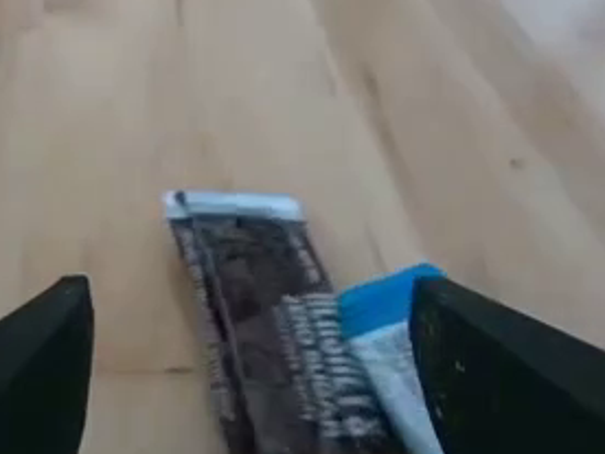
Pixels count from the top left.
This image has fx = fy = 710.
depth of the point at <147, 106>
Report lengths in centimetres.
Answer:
18.8 cm
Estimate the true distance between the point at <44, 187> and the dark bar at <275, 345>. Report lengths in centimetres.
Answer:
7.0 cm
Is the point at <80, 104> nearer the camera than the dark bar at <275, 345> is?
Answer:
no
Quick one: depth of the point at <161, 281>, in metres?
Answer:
0.148 m
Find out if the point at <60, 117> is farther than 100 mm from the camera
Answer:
yes
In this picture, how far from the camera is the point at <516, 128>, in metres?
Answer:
0.208 m
